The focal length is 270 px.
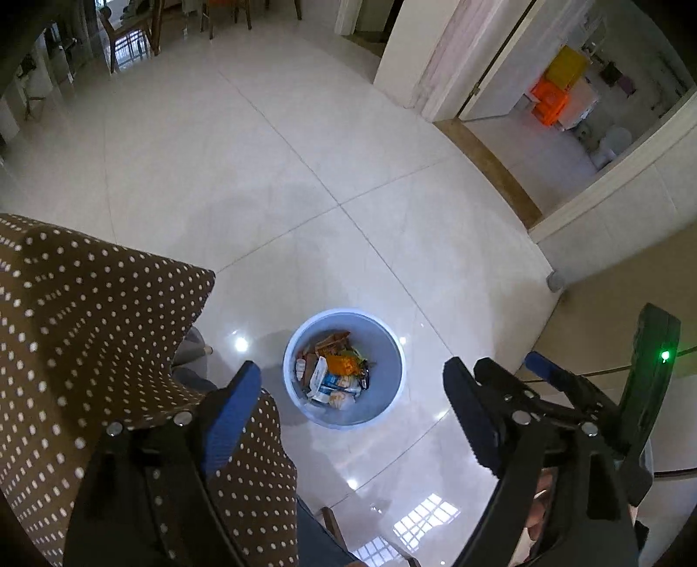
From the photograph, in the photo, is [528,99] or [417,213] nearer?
[417,213]

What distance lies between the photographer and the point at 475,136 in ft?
4.74

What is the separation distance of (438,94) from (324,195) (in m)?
1.00

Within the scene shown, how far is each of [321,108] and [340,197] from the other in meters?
0.64

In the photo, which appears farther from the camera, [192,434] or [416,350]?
[416,350]

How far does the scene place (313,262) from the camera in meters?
0.90

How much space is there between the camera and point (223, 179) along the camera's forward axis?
921 mm

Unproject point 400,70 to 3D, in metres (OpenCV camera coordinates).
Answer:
(0.298, -1.303, 1.162)

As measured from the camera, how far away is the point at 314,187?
39.25 inches

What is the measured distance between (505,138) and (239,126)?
74.16 inches

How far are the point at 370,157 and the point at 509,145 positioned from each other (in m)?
1.31

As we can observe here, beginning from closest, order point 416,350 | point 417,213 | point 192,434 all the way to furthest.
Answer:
point 192,434 → point 416,350 → point 417,213

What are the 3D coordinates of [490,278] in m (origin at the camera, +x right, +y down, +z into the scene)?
(0.619, -0.063, 1.071)

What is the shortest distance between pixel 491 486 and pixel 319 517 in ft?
2.33

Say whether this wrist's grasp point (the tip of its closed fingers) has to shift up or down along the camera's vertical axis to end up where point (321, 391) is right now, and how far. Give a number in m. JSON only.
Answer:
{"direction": "down", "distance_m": 0.241}

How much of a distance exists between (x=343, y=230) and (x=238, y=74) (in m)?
1.37

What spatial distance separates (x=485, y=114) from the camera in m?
1.56

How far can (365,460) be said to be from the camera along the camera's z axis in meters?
0.73

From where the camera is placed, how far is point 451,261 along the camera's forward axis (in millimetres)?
1041

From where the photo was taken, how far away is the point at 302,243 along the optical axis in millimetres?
912

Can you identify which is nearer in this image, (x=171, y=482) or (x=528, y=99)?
(x=171, y=482)

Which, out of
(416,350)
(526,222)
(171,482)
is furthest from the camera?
(526,222)

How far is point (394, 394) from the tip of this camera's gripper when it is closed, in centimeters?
50.2

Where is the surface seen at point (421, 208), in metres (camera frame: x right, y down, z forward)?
(0.304, -0.359, 1.089)

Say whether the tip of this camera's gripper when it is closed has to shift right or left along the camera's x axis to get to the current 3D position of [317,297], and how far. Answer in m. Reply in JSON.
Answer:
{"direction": "left", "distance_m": 0.106}

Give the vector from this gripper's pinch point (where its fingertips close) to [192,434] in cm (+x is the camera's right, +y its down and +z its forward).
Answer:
(-4.8, 0.8, -6.8)

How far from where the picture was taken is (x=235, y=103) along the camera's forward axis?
1.08 metres
